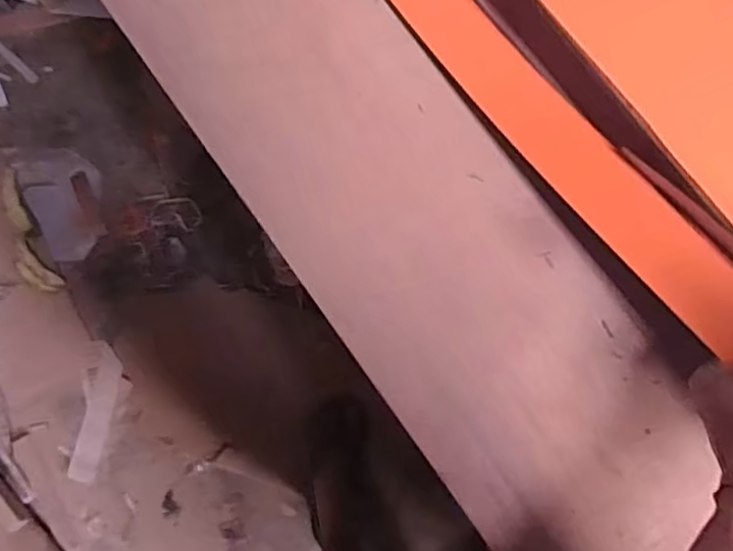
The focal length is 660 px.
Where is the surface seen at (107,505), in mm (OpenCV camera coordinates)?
(-491, 435, 1269)

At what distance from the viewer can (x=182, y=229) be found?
136.7 centimetres

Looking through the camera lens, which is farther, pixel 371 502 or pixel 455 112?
pixel 371 502

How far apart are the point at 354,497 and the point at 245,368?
32.9 centimetres

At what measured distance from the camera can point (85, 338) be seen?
1314 millimetres

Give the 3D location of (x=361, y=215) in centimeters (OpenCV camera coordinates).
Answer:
(-0.4, -4.8, 52.5)

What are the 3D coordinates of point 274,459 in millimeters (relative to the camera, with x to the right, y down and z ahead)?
(-181, 361, 1320)

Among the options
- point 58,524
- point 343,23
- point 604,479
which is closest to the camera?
point 604,479

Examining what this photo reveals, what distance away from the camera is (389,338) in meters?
0.510

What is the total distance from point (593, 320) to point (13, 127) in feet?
4.307

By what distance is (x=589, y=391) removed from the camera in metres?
0.496

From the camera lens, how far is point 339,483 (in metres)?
1.294

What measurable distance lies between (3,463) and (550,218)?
116.1 cm

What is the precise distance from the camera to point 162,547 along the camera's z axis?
127.5cm

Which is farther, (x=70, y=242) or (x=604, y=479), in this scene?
(x=70, y=242)

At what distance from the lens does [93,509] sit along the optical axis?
127.0 centimetres

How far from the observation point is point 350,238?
52.1 centimetres

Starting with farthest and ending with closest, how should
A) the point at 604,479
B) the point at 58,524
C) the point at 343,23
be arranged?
the point at 58,524
the point at 343,23
the point at 604,479

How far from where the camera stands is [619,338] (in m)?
0.504

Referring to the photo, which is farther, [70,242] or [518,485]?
[70,242]

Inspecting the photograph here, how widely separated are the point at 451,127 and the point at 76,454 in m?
1.077

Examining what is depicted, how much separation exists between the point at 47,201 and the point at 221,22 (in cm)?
95.2

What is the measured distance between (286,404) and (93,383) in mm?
383
